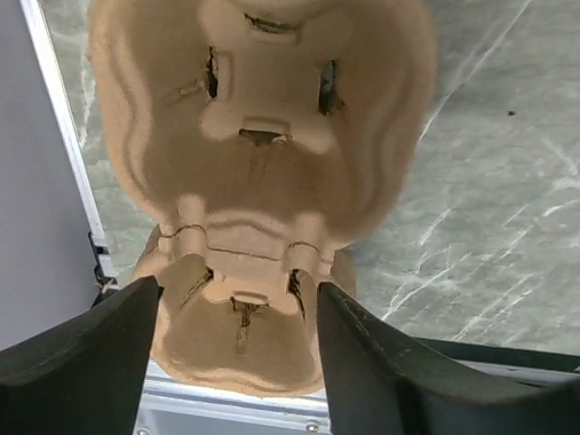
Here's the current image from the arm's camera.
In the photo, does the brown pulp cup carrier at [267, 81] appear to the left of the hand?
No

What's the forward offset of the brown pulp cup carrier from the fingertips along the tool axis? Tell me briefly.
Close to 7.8 cm.

